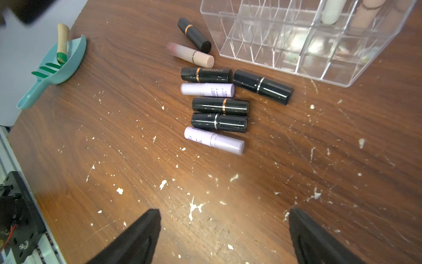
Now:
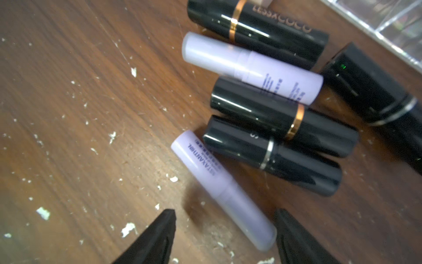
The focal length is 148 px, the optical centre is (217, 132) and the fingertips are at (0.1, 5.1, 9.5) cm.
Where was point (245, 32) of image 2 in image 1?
[202, 77]
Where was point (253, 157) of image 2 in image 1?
[212, 124]
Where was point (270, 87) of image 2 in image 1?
[215, 94]
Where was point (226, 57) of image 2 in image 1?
[197, 88]
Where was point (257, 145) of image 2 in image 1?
[211, 118]
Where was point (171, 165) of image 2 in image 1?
[181, 142]
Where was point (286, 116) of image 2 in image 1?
[220, 103]
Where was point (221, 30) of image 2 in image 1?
[194, 79]
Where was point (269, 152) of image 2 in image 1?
[215, 119]
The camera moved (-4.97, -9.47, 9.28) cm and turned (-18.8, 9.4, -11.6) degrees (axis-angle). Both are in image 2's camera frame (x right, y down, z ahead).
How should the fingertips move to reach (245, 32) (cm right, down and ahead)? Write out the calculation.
Match in image 1: (202, 77)
Lens distortion: small
With the camera's turn undone = (202, 77) rotated by (18.8, -9.4, 11.6) degrees = (191, 3)
Parallax in x = 191 - 245 = -54 px
Pixels from centre = 191 - 217 = -26 px
Depth = (focal length * move right - pixels from centre * move ahead) / parallax = (148 * (-4.97) - (-26) * 9.28) / (-54) = (-735.56 - (-241.28)) / (-54) = -494.28 / (-54) = 9.2 cm
Right of the camera ≈ 1.7 cm
Down from the camera ≈ -5.8 cm
Offset = (right, down, depth) - fingertips = (1.7, -5.8, 9.2) - (0.1, 5.1, 9.5) = (1.6, -10.9, -0.3) cm
Between the fingers? no
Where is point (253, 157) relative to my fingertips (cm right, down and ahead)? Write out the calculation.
Match in image 1: (212, 124)
Lens distortion: small
With the camera's turn undone = (212, 124) rotated by (18.8, -9.4, 11.6) degrees = (193, 68)
Parallax in y = 68 - 157 = -89 px
Pixels from centre = 68 - 132 = -64 px
Depth = (focal length * move down - pixels from centre * move ahead) / parallax = (148 * (-9.47) - (-64) * 9.28) / (-89) = (-1401.56 - (-593.92)) / (-89) = -807.64 / (-89) = 9.1 cm
Right of the camera = (x - centre x) * depth / focal length = (253 - 217) * 9.1 / 148 = 2.2 cm
Down from the camera = (y - centre y) * depth / focal length = (157 - 132) * 9.1 / 148 = 1.5 cm
Offset = (right, down, depth) - fingertips = (2.2, 1.5, 9.1) - (0.1, 5.1, 9.5) = (2.1, -3.6, -0.4) cm
Between the fingers? no
